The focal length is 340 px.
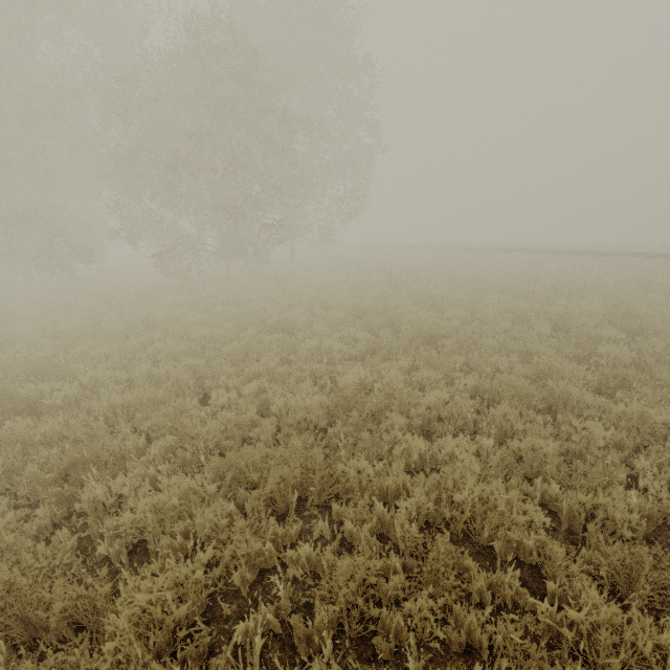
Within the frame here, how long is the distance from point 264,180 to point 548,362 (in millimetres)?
15790

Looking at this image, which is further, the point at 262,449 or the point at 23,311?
the point at 23,311

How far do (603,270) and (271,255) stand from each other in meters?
26.3

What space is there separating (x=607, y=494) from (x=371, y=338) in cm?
620

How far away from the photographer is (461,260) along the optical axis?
23125 millimetres

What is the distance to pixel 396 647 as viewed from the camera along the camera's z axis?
8.78 feet

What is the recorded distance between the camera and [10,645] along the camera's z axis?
2803 millimetres

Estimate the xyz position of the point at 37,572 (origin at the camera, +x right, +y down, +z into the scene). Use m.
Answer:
(-2.56, 2.04, 2.88)

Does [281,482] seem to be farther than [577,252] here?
No

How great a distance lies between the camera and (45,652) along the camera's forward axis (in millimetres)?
2742

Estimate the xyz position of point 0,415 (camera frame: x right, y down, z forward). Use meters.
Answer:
(-5.62, 1.35, 5.63)

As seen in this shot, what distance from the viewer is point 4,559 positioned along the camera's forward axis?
3.26m

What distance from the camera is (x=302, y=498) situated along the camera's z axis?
418 cm

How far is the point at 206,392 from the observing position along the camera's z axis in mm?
6859

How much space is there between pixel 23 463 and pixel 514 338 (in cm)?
987

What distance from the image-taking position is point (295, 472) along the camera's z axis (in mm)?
3830

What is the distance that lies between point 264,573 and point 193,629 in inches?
31.3

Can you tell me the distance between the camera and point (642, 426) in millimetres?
4711

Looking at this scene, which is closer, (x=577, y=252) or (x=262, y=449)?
(x=262, y=449)

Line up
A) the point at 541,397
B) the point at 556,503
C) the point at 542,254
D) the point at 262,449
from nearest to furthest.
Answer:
the point at 556,503, the point at 262,449, the point at 541,397, the point at 542,254

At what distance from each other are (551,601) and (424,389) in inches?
150

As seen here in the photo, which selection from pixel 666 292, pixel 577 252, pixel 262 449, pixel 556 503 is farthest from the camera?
pixel 577 252

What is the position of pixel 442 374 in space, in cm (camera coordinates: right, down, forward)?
(212, 78, 663)
